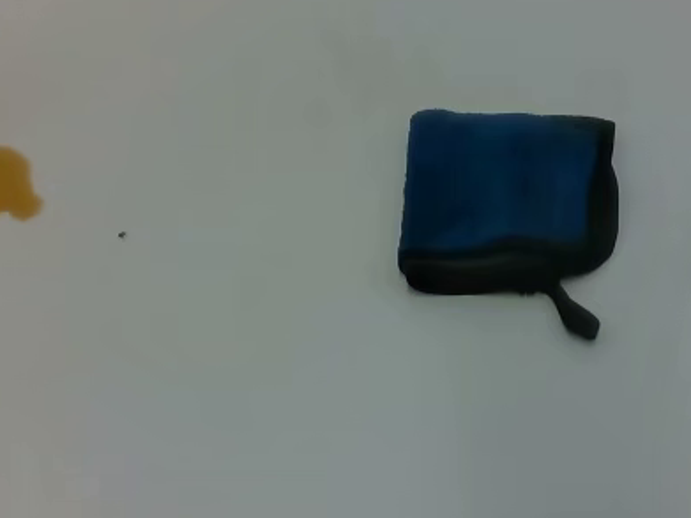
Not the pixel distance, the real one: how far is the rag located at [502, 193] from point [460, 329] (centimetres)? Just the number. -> 7.8
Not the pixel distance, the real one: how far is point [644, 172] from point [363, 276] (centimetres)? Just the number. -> 16.7
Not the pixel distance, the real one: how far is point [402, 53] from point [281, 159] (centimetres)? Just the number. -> 10.5
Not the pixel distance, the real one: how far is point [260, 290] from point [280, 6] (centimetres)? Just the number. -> 21.3
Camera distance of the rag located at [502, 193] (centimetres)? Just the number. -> 56.9
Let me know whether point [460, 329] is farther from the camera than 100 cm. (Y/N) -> N.
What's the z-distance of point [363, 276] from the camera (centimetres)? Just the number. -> 57.2
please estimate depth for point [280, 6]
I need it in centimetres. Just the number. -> 69.2
